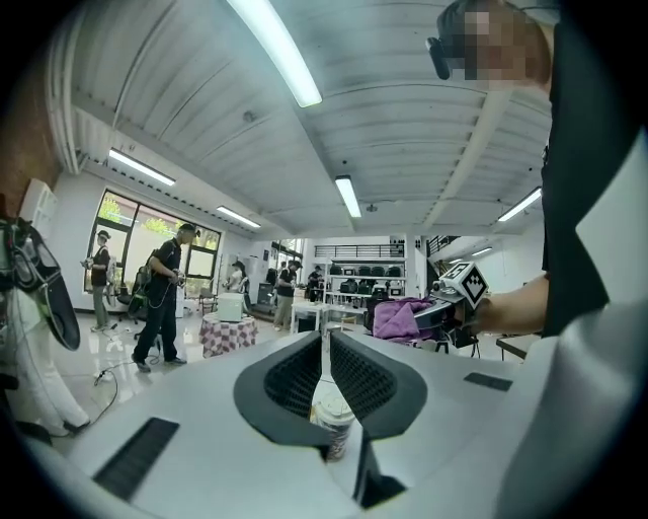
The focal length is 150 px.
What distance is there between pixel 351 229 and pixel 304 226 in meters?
1.508

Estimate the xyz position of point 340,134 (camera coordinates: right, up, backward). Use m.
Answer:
(0.200, 1.525, -1.567)

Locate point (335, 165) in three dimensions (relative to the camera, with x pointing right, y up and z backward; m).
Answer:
(0.173, 1.432, -2.137)

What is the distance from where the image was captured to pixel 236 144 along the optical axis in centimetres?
167.7

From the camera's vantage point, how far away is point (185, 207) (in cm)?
326.4

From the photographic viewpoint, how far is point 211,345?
1.262 metres

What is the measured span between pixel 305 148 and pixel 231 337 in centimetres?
248.2

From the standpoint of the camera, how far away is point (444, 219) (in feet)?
11.111

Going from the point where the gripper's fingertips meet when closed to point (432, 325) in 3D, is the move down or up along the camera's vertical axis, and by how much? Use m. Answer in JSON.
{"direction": "down", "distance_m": 0.073}

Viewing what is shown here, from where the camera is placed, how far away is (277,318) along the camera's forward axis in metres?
3.618

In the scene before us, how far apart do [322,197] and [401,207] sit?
5.901 feet

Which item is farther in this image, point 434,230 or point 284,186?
point 434,230

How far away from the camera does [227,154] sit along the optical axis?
1.837 metres

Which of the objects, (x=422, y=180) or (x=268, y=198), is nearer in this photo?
(x=422, y=180)

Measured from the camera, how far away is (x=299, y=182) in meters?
2.620

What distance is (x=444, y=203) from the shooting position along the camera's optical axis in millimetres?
2498

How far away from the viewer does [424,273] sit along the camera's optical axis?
5.502m

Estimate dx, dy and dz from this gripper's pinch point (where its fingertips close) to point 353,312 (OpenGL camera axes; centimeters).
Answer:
(71.7, -126.5, -350.6)

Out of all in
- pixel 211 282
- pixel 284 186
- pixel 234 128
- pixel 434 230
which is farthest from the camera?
pixel 211 282

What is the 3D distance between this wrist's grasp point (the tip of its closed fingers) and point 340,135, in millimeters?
2160

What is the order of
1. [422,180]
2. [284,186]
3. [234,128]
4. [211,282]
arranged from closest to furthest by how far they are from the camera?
[234,128]
[422,180]
[284,186]
[211,282]

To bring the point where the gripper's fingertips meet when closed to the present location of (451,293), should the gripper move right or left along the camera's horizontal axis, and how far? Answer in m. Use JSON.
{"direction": "right", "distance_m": 0.243}

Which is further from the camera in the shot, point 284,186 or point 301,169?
point 284,186

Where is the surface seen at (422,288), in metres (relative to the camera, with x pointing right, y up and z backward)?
(3.960, -1.181, -5.515)

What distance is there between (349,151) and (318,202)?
1529 mm

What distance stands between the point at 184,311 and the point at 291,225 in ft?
13.090

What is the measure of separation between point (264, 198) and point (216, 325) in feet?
9.124
